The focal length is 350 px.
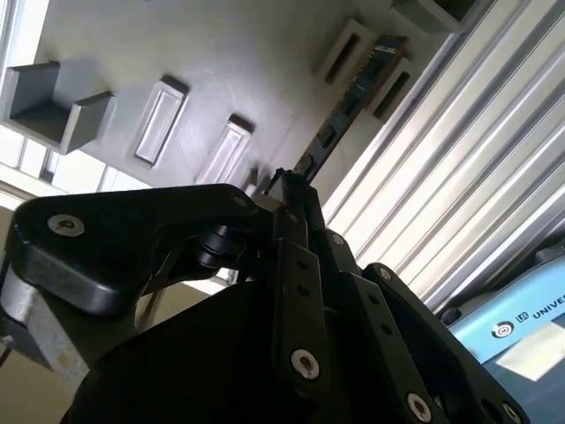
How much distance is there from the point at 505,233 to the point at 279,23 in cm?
23.6

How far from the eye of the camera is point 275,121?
22.8 cm

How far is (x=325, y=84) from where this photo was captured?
0.217 metres

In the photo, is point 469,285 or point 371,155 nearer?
point 371,155

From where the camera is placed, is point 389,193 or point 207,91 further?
point 389,193

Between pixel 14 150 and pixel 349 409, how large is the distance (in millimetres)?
279

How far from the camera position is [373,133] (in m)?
0.235

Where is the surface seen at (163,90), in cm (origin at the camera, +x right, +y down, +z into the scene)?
(-7.1, -7.3, 20.9)

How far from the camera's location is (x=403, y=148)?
0.247 m

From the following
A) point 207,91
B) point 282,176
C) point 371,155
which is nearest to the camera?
point 282,176

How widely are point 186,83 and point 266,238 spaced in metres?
0.150

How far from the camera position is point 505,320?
0.892ft

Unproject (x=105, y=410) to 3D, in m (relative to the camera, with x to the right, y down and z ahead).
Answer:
(-0.025, 0.029, 0.050)

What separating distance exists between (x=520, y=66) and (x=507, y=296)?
0.165 m

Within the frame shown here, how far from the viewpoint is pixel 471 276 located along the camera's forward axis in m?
0.300

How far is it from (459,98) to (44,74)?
0.845 feet

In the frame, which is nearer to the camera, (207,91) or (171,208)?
(171,208)

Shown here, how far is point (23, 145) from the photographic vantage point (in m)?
0.241

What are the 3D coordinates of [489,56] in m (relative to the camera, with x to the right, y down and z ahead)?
(0.132, -0.098, 0.219)

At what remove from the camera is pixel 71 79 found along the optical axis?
215 millimetres

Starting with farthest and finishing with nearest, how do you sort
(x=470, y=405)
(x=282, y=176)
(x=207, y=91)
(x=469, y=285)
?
(x=469, y=285)
(x=207, y=91)
(x=282, y=176)
(x=470, y=405)

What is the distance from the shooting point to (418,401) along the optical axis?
0.210 feet

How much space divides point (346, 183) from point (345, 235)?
0.150ft
